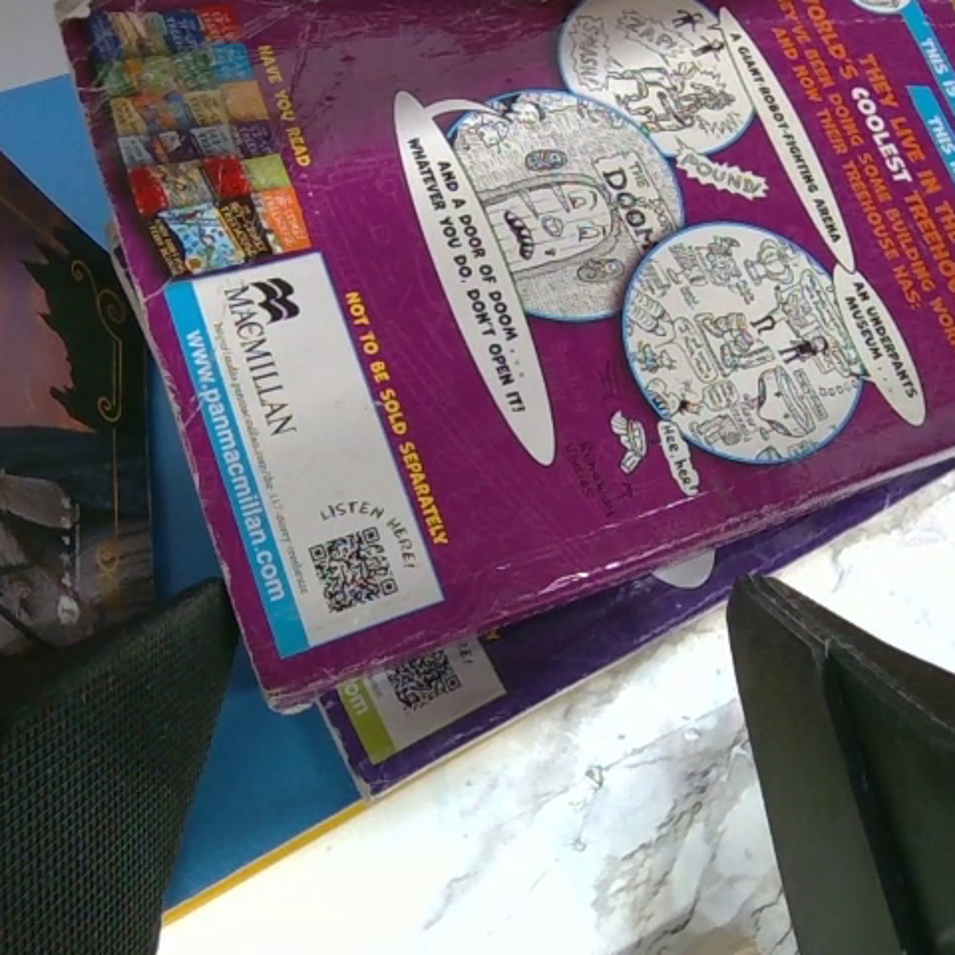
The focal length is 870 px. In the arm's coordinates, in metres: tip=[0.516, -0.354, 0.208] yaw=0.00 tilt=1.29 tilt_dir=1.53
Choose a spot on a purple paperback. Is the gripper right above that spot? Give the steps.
Purple paperback: at (611, 269)
Where the gripper would land: (481, 595)
Offset right in the image ≈ 0.023 m
Offset up in the image ≈ 0.063 m
Image right, in the arm's axes = (cos(yaw), sin(yaw)) = (cos(0.00), sin(0.00)) = (1.000, 0.000)
Image up, in the arm's axes = (-sin(yaw), cos(yaw)) = (0.000, 1.000)
Move = offset right × image right + offset up × image up = 0.023 × (1.000, 0.000) + 0.063 × (0.000, 1.000) = (0.023, 0.063) m
Goal = tip + move = (0.516, -0.354) + (0.023, 0.063) = (0.539, -0.291) m
Length of the move = √(0.023² + 0.063²) = 0.067 m
Lined up (within 0.02 m)? 0.067 ≥ 0.02, so no
